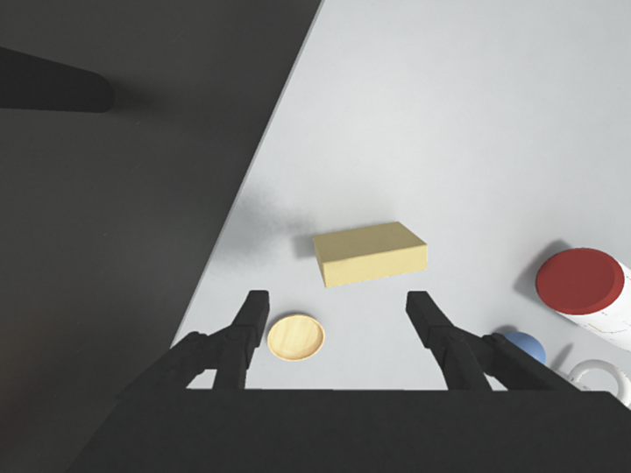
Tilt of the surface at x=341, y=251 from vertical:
0°
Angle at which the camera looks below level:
66°
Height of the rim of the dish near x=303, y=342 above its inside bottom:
0.7 cm
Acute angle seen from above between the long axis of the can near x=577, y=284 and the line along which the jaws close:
30°
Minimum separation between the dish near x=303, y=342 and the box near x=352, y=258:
5.8 cm
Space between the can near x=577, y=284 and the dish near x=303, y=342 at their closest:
21.5 cm
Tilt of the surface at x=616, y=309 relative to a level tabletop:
8°
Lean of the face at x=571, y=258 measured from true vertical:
0°
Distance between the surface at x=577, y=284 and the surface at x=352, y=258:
21.9 cm
